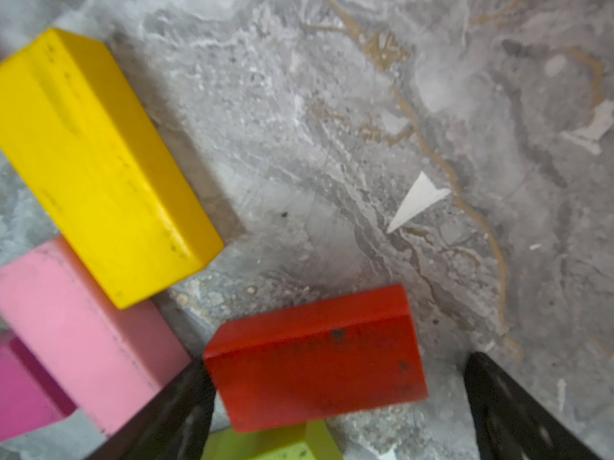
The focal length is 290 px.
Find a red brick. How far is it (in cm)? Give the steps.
Location: (317, 355)
Endpoints: (213, 382), (417, 340)
Span in pixels = √((417 − 213)² + (382 − 340)²) = 208 px
Real span ≈ 5.9 cm
Distance = focal length × real span / span in pixels = 290 × 5.9 / 208 = 8.2 cm
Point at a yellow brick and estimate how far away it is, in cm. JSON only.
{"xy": [87, 164], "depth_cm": 6.9}
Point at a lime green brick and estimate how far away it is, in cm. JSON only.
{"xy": [269, 447], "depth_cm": 9.1}
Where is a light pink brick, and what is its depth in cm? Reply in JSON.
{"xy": [78, 338], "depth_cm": 8.1}
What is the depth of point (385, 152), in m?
0.08
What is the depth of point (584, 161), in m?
0.08
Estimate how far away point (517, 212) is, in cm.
8.3
